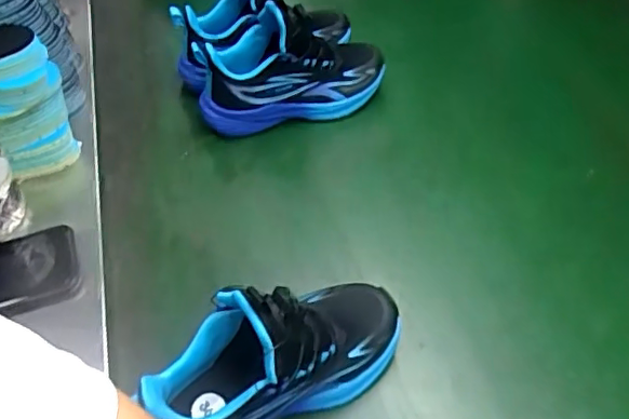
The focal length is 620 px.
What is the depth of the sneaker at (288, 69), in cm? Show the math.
Edges: (195, 55), (382, 55)
True span parallel to the image plane ≈ 21.5 cm
Apparent span = 382 - 195 = 187 px
Distance = focal length × true span / apparent span = 620 × 21.5 / 187 = 71.3 cm
